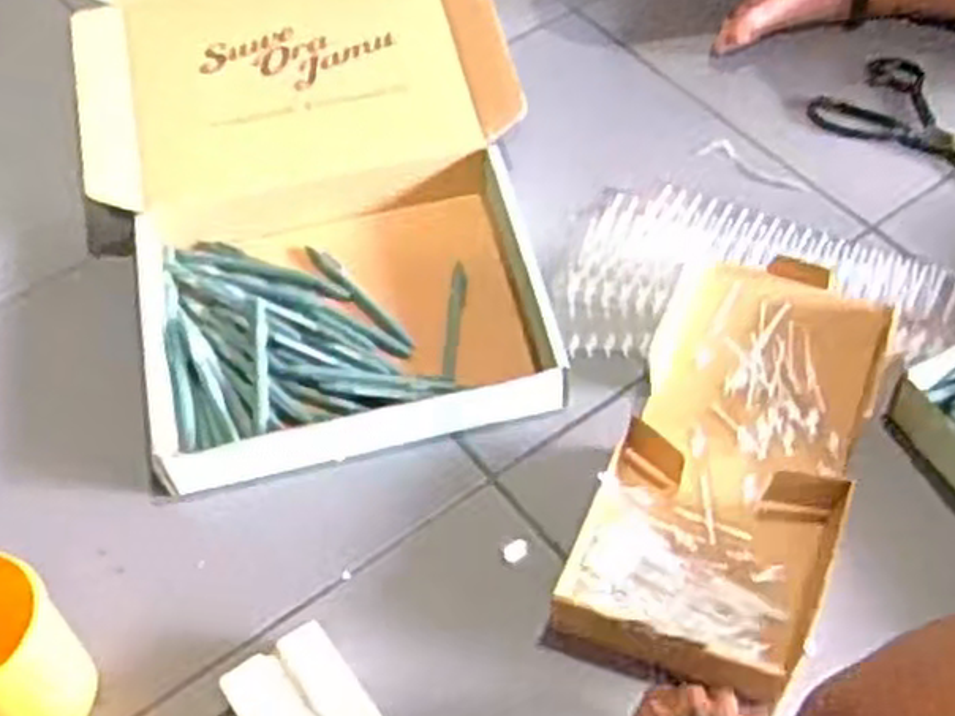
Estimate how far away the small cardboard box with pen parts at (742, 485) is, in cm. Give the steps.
Endpoints: (814, 268), (653, 674)
Physical size ~ 31.0 cm
Apparent size = sqrt((814 - 653)**2 + (674 - 268)**2) = 437 px
Focal length ~ 1100 px
Depth = focal length * physical size / apparent size = 1100 * 31.0 / 437 = 78.0 cm
